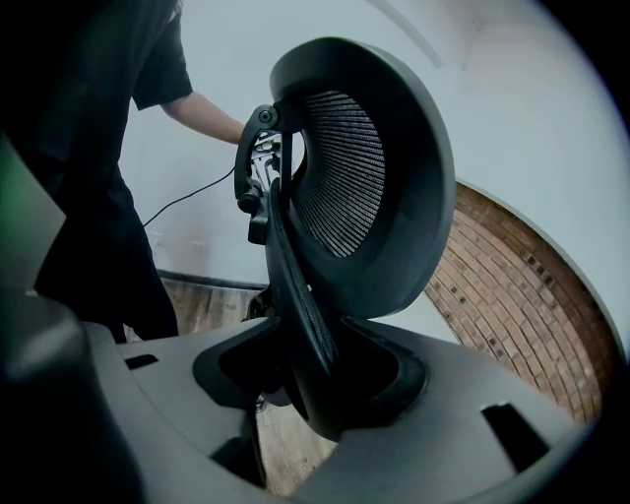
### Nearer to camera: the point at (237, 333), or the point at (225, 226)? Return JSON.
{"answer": "point at (237, 333)"}

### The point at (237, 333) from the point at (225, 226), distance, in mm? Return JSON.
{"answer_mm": 915}

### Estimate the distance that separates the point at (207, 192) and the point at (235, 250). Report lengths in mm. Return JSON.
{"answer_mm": 406}

